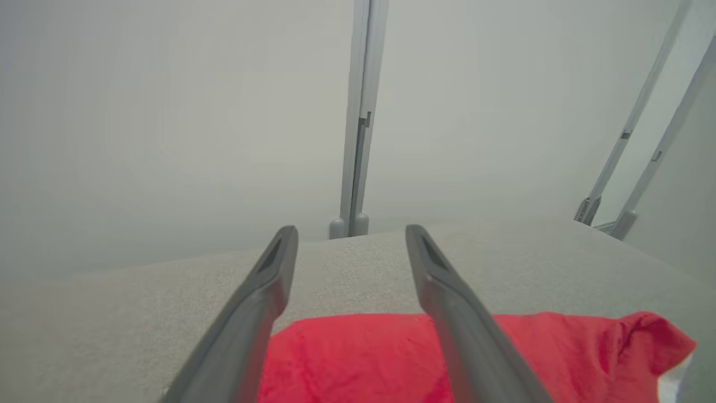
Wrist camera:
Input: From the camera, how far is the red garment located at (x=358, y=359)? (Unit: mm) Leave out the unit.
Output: 182
